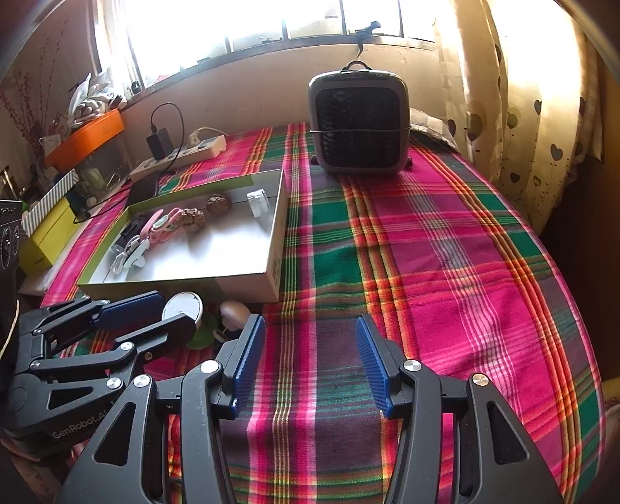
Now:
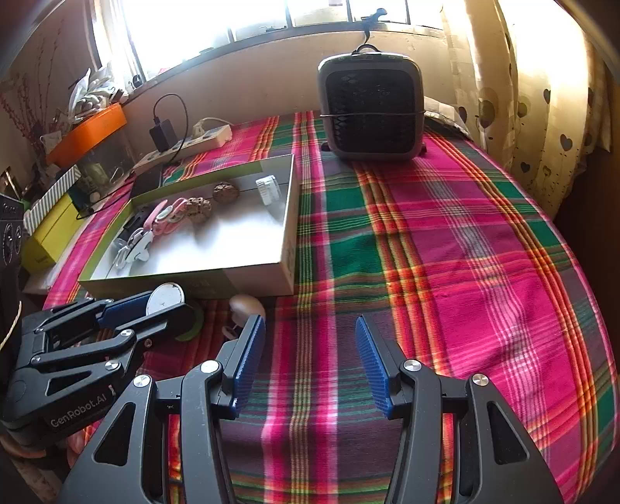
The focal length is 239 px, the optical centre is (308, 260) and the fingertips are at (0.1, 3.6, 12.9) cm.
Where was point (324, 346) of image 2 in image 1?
[305, 349]
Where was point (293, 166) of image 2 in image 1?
[282, 180]
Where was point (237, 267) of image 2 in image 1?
[228, 276]
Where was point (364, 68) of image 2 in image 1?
[353, 86]
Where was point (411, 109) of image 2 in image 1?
[397, 125]
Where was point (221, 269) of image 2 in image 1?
[213, 277]
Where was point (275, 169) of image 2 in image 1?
[265, 183]
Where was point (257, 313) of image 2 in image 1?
[251, 316]
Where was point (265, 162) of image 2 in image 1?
[256, 176]
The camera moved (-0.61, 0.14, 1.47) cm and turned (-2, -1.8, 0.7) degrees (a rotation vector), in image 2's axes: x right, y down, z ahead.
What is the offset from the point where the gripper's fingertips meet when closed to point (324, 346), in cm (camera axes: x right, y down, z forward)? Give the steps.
Same point in image 1: (305, 349)
Lens distortion: too large to triangulate
Depth ~ 13.5 cm
Right of the camera ~ 1.0 cm
Down from the camera ~ 5.1 cm
Offset = (right, down, depth) - fingertips = (1.0, 5.1, 13.5) - (0.1, 3.6, 12.9) = (0.9, 1.5, 0.6) cm
Between the fingers? maybe
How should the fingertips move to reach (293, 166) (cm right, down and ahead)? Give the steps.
Same point in image 1: (282, 180)
Lens distortion: small
Without the rotation = (282, 180) rotated by (2, 1.8, -0.7) degrees = (288, 171)
Shift in x = 288 - 293 = -5 px, too small to triangulate
Depth ~ 21.3 cm
Right of the camera ~ -1.4 cm
Down from the camera ~ -8.9 cm
Offset = (right, down, depth) - fingertips = (-1.4, -8.9, 21.3) - (0.1, 3.6, 12.9) = (-1.5, -12.5, 8.4) cm
Between the fingers? no
